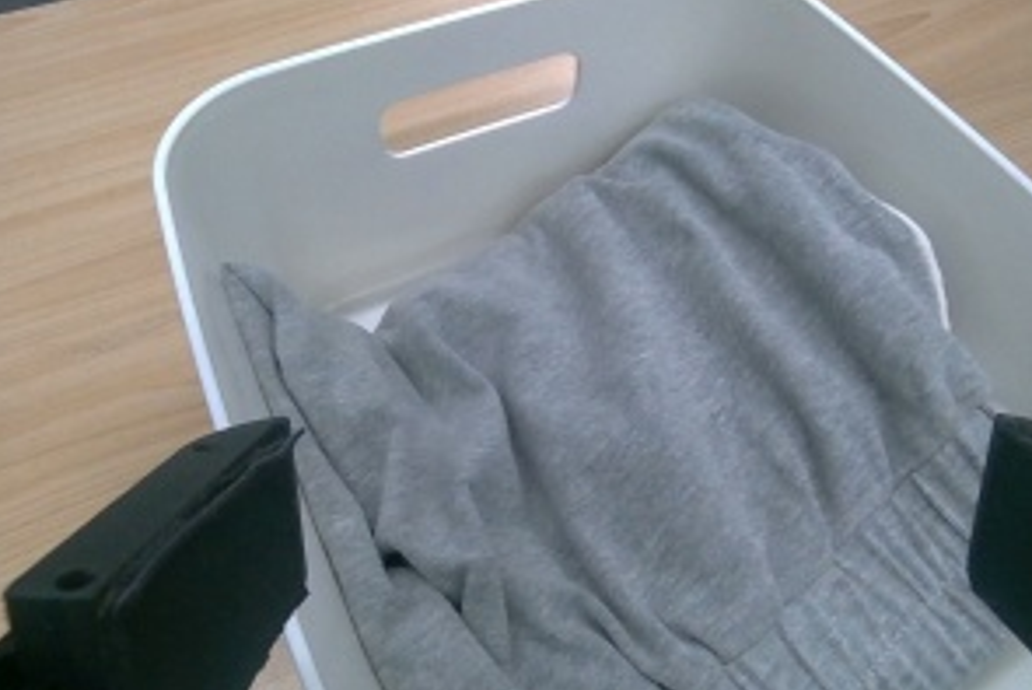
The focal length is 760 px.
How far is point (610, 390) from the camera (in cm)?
21.4
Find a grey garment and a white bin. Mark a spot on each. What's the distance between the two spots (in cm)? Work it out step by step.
Grey garment: pixel (641, 446), depth ≈ 20.2 cm
White bin: pixel (288, 190), depth ≈ 23.1 cm
Offset in the image plane ≈ 12.9 cm
Depth offset = 23.1 - 20.2 = 2.9 cm
Distance = √(offset in the image plane² + depth offset²) = √(12.9² + 2.9²) = 13.2 cm
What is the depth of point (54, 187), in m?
0.305
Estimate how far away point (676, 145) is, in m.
0.255
